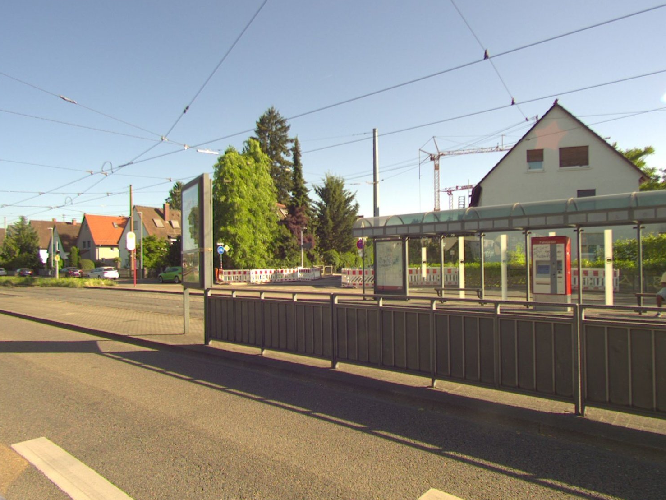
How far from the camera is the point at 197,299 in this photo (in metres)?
19.4

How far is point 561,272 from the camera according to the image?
40.1ft

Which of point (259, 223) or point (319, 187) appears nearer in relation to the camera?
point (259, 223)

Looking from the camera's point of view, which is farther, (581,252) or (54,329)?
(581,252)

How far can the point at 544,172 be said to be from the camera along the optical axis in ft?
97.7

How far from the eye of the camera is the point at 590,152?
29101 mm

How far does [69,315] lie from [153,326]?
14.2ft

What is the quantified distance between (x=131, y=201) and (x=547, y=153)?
43.2 meters

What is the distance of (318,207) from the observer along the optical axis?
6032cm

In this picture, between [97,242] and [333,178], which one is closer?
[333,178]

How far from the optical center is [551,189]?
29656 millimetres

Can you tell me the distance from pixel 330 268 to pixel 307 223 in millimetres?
6162

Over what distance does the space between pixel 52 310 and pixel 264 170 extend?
1201 inches

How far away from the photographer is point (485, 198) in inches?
1211

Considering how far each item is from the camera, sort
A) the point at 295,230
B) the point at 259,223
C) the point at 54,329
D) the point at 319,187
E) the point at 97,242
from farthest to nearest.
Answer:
the point at 97,242, the point at 319,187, the point at 295,230, the point at 259,223, the point at 54,329

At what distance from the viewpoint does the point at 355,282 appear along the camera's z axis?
29.0 meters

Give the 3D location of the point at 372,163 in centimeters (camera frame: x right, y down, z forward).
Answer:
(267, -572, 3074)

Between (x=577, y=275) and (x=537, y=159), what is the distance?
19953mm

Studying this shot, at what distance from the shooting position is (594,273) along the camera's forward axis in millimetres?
20532

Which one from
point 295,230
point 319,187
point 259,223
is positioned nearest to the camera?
point 259,223

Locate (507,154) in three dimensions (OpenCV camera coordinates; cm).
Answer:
(1171, -624, 3040)

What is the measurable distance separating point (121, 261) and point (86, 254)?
11.7 m

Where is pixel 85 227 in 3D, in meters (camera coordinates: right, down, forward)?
(-41.12, -3.72, 74.26)
